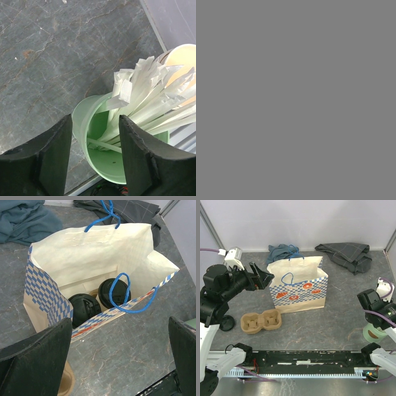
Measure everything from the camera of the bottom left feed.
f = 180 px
Check if the point at column 118, row 258 is closer to camera than the takeout coffee at column 83, row 308. Return a boolean.
=> false
What's the camera's distance to the point at column 191, row 214?
=> around 813 mm
Can you tell how far the point at column 67, row 376 is from the camera?
=> around 415 mm
What's the depth to the point at column 154, row 366?
=> around 581 mm
